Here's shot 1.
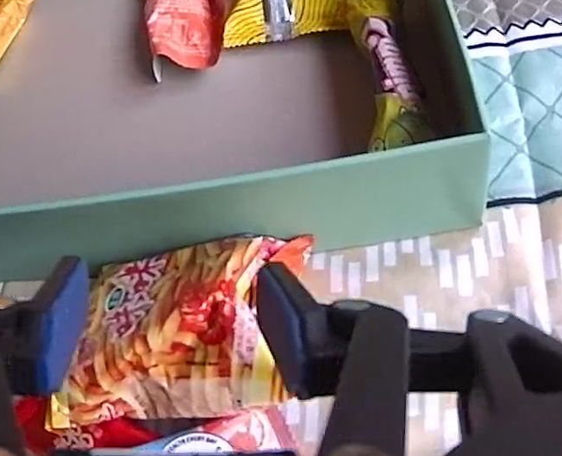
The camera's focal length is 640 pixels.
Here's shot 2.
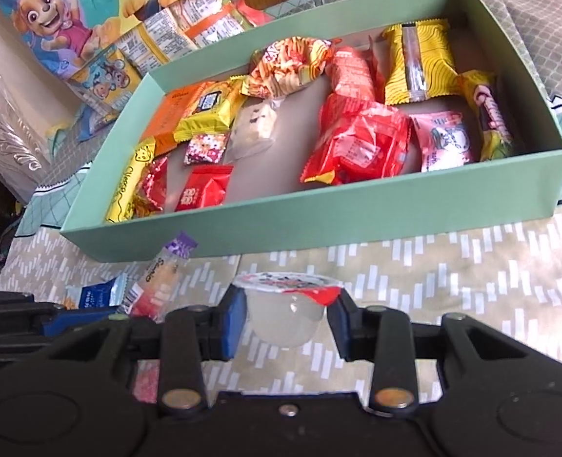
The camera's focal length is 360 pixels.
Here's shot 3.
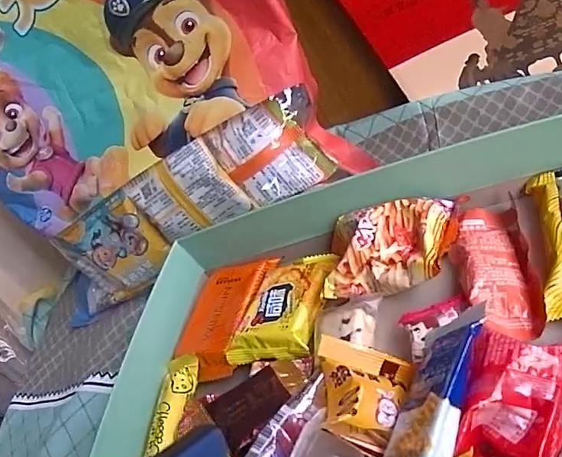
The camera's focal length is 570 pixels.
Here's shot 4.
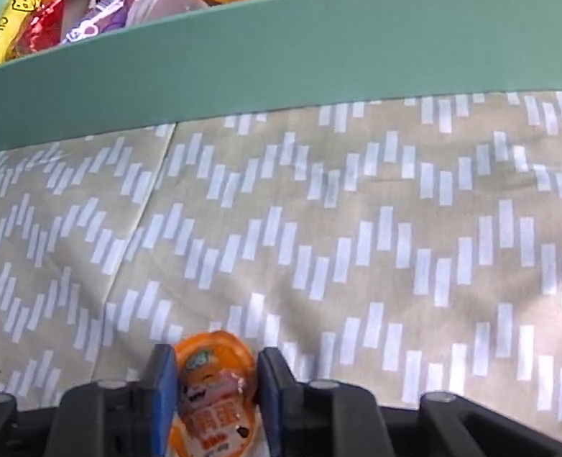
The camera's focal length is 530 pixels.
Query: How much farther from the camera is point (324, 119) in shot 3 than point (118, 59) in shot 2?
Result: 5.0in
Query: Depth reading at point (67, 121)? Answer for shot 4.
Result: approx. 9.6in
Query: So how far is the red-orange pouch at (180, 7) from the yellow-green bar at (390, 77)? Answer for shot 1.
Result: approx. 5.2in
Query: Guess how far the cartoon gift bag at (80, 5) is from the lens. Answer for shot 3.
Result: approx. 17.6in
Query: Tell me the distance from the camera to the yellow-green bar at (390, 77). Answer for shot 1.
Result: approx. 9.9in
